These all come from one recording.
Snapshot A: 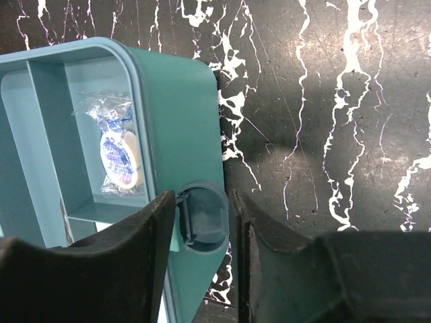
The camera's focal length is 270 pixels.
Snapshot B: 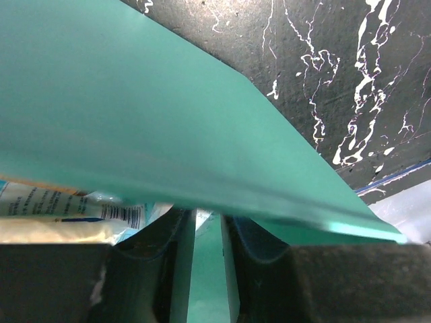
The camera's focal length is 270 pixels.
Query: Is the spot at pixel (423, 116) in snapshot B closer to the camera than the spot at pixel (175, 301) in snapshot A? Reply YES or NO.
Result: NO
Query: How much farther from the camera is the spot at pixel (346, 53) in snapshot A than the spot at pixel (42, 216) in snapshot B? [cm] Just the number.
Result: 7.0
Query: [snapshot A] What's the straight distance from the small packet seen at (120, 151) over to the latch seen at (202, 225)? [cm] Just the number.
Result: 7.3
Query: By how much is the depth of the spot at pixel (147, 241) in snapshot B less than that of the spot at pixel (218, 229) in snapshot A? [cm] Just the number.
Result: 10.4
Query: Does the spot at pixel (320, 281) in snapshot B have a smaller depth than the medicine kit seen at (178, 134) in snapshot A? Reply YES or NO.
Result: YES
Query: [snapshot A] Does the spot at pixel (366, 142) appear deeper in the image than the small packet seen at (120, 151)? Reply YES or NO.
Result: YES
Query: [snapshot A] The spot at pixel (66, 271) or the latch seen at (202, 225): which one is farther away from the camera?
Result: latch seen at (202, 225)
